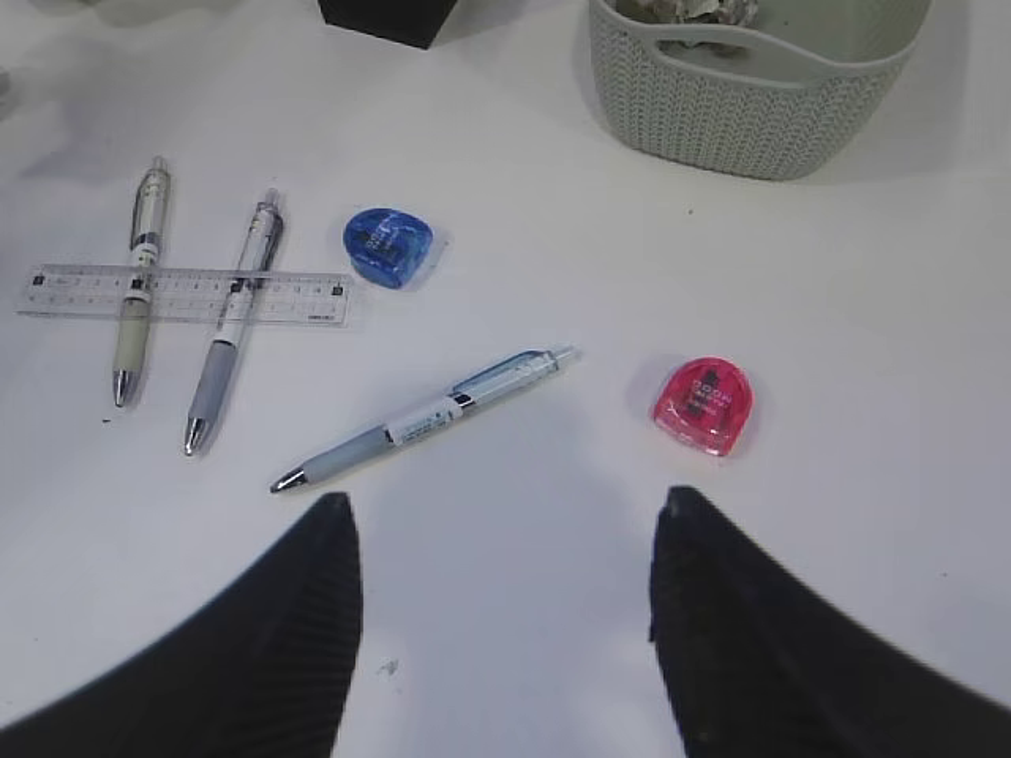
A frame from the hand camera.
If this photo were rotated a quarter turn clockwise, which part would the basket located at (763, 111) end up in, top or bottom?
Bottom.
Tapping the basket located at (763, 111) on its left edge sends it which way, away from the centre or toward the centre of the image?
Away from the centre.
